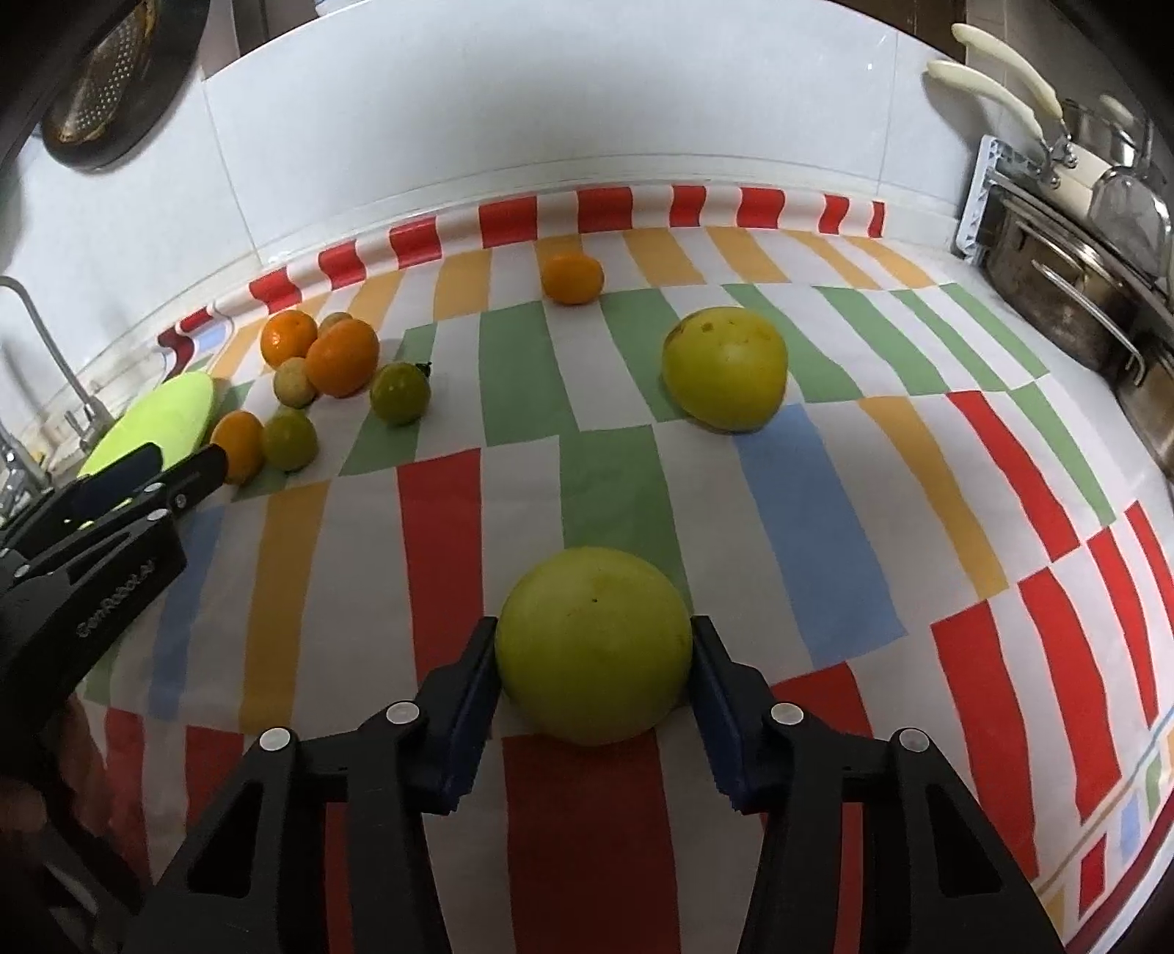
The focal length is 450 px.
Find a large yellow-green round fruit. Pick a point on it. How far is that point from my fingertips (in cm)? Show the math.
Where the fingertips would meet: at (597, 628), depth ≈ 12.9 cm
Large yellow-green round fruit: at (593, 630), depth ≈ 9.2 cm
Ahead = object depth - fingertip depth = 9.2 - 12.9 = -3.7 cm
Right of the fingertips ≈ -0.1 cm
Down from the fingertips ≈ -1.0 cm
Distance = √(ahead² + right² + down²) = √((-3.7)² + (-0.1)² + (-1.0)²) = 3.8 cm
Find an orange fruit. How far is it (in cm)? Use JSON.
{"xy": [287, 336], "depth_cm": 21.0}
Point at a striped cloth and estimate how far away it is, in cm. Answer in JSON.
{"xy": [931, 548], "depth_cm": 13.8}
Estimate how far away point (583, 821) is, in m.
0.098
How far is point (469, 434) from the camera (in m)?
0.185
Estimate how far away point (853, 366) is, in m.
0.203
